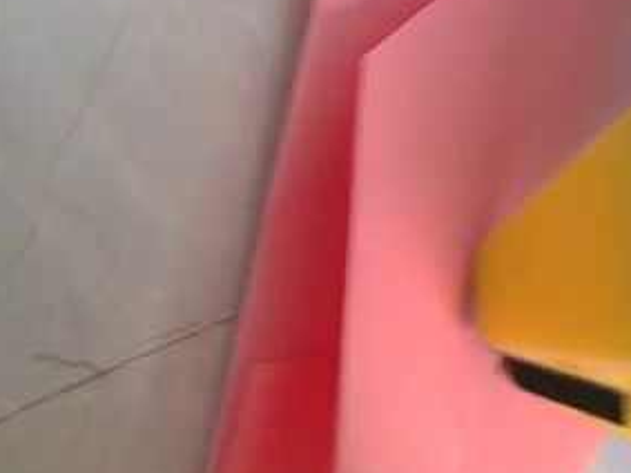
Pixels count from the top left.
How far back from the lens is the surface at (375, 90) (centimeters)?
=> 12.4
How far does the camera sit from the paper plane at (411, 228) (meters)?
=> 0.129
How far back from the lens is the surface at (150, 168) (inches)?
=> 4.1
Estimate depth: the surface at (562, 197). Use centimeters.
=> 10.8
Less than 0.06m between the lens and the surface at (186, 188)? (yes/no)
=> No
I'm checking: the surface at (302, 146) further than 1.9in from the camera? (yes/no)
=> Yes
